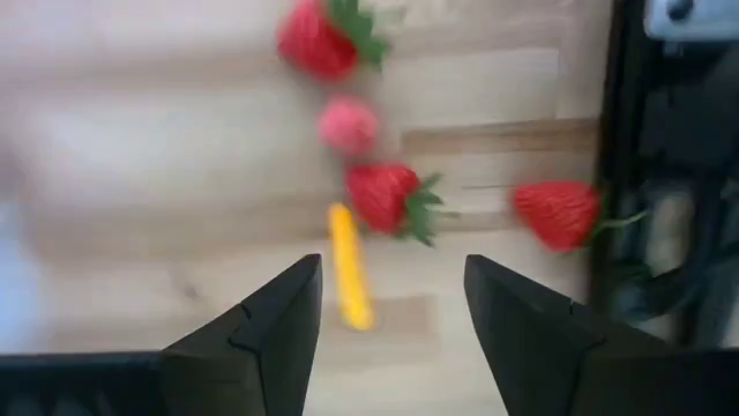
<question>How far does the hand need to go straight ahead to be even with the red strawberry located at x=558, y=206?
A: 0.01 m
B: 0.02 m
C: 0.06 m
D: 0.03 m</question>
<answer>C</answer>
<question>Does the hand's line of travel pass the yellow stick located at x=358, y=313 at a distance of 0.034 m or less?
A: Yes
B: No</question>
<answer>B</answer>
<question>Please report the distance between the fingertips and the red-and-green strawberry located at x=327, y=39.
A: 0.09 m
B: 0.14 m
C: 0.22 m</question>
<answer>A</answer>
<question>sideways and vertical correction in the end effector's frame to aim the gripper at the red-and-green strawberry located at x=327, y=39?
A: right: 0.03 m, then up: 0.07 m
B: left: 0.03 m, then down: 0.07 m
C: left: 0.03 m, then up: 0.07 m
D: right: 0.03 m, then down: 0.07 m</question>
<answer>C</answer>
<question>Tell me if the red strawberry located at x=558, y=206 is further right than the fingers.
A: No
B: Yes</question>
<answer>B</answer>
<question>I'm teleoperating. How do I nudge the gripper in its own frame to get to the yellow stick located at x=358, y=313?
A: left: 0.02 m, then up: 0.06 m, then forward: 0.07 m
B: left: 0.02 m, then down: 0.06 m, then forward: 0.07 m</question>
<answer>B</answer>
